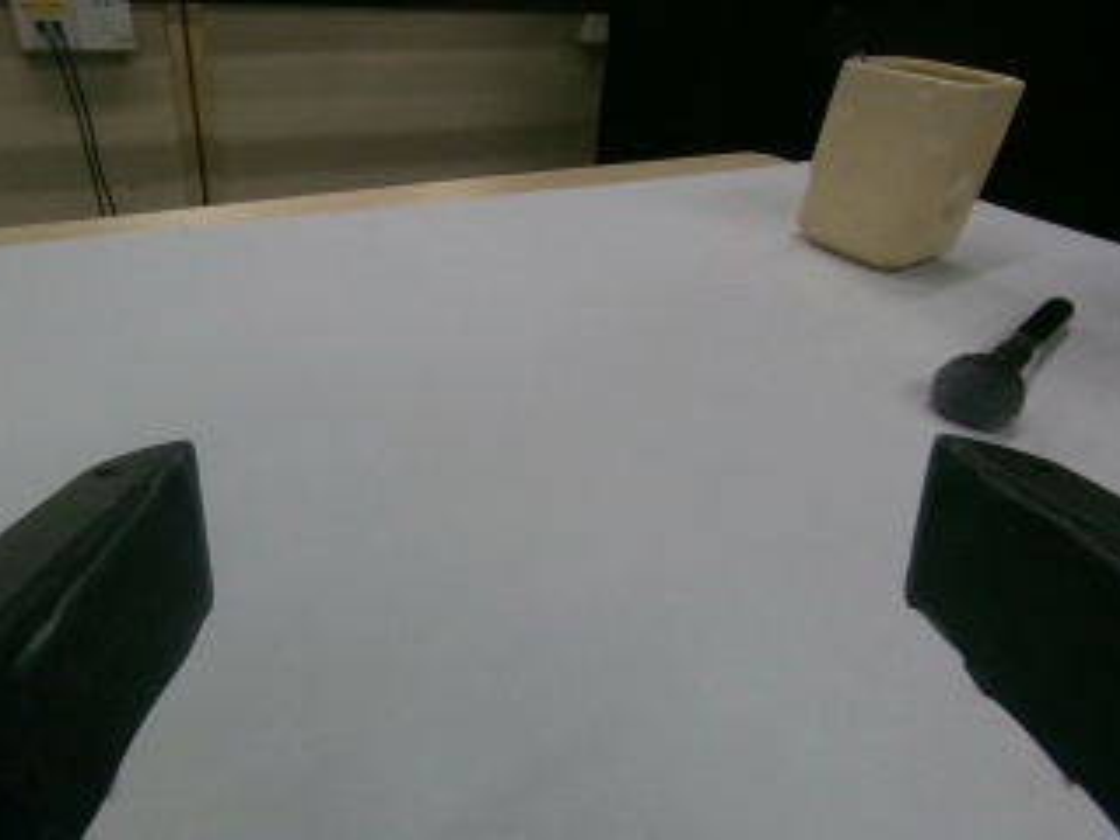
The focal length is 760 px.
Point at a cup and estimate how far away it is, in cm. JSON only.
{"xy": [918, 117], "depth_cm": 41.6}
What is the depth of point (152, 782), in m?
0.17
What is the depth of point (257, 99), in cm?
147.2
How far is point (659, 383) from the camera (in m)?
0.33
